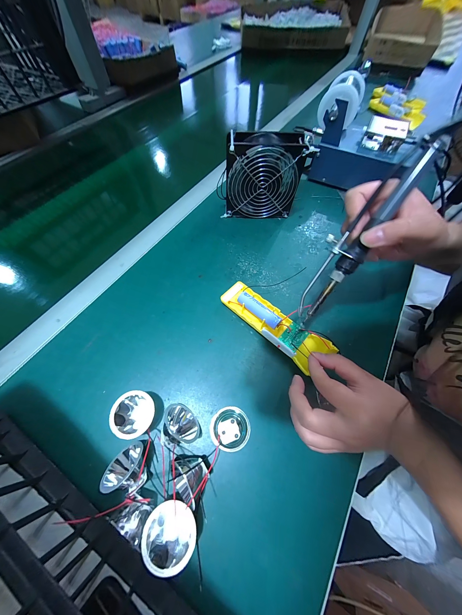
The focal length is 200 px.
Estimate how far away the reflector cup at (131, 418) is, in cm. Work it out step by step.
Edges: (131, 390), (131, 439)
Actual size: about 5.5 cm
Size in pixels = 439 - 390 = 49 px
Depth = focal length * actual size / size in pixels = 200 * 5.5 / 49 = 22.4 cm
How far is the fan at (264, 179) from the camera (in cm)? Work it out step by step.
Edges: (226, 152), (317, 152)
Actual size: about 15.9 cm
Size in pixels = 317 - 226 = 91 px
Depth = focal length * actual size / size in pixels = 200 * 15.9 / 91 = 34.9 cm
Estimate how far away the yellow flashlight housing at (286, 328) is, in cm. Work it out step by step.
Edges: (220, 296), (309, 373)
Actual size: about 15.9 cm
Size in pixels = sqrt((309 - 220)^2 + (373 - 296)^2) = 118 px
Depth = focal length * actual size / size in pixels = 200 * 15.9 / 118 = 26.9 cm
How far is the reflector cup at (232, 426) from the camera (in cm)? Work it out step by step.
Edges: (229, 406), (229, 452)
Actual size: about 5.1 cm
Size in pixels = 452 - 406 = 46 px
Depth = focal length * actual size / size in pixels = 200 * 5.1 / 46 = 22.2 cm
